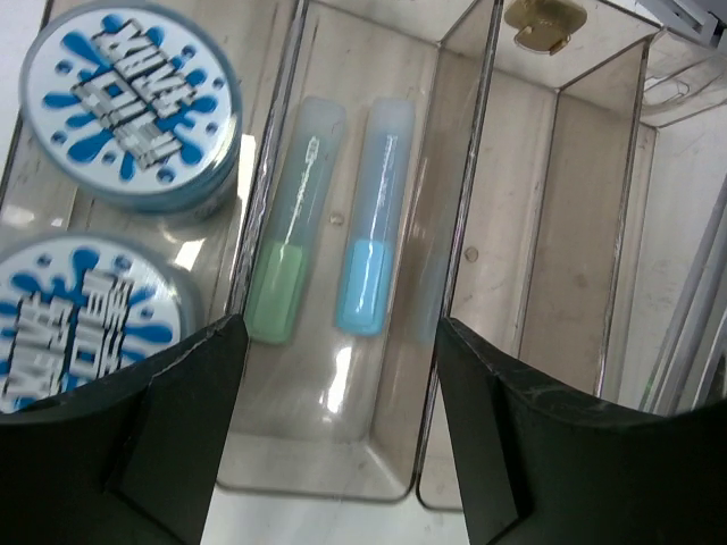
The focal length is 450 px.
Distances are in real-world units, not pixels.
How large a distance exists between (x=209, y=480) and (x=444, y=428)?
0.15m

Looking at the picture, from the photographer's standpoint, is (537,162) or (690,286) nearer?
(537,162)

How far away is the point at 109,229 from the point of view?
19.7 centimetres

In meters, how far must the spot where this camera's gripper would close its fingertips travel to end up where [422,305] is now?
0.07

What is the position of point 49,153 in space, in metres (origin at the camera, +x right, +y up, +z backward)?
(-0.090, 0.036, -0.130)

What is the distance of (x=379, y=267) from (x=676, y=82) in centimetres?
19.3

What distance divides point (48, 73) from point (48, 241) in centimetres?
5.0

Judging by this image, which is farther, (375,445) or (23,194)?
(375,445)

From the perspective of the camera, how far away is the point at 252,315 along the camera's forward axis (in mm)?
197

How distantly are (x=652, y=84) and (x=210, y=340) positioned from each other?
0.27 meters

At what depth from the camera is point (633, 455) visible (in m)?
0.05

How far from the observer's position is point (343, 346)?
0.743 ft

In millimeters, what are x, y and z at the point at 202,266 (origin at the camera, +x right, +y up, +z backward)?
(-71, 5, -209)

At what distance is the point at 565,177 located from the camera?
250 mm

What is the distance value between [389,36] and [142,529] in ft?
0.79

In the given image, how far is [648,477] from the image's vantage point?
47mm

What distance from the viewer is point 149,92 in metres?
0.14

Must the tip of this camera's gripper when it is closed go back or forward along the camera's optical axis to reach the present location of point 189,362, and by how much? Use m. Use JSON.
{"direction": "back", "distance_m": 0.046}

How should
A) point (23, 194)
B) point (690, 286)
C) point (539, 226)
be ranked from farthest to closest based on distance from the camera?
1. point (690, 286)
2. point (539, 226)
3. point (23, 194)

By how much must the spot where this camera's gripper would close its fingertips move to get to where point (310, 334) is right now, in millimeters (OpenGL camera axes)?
(-17, -12, -73)

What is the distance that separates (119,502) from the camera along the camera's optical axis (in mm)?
74

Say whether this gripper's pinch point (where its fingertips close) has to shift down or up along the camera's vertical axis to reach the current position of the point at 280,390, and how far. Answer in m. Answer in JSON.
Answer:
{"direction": "down", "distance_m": 0.038}

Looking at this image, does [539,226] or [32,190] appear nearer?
[32,190]

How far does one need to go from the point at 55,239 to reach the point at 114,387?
0.07m

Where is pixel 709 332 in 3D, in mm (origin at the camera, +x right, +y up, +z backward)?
(239, -37, -297)

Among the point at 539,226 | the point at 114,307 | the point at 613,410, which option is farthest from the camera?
the point at 539,226

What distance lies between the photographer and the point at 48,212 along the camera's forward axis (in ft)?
0.62
